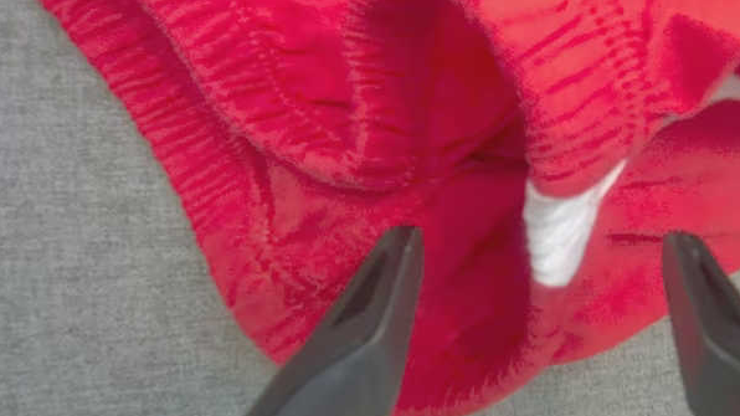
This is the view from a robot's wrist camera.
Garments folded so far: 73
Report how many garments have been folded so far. 73 garments
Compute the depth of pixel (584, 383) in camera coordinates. About 14.5 centimetres
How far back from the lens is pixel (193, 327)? About 13.9 centimetres
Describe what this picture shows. A red garment with gathered, stitched elastic edges and a bit of white fabric lies on a grey woven surface, with two dark gripper fingers reaching in from the bottom and right.
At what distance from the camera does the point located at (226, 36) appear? About 11.7 centimetres
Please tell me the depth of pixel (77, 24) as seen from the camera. About 13.6 centimetres
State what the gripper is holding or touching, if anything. The gripper's fingers are open and not gripping anything.
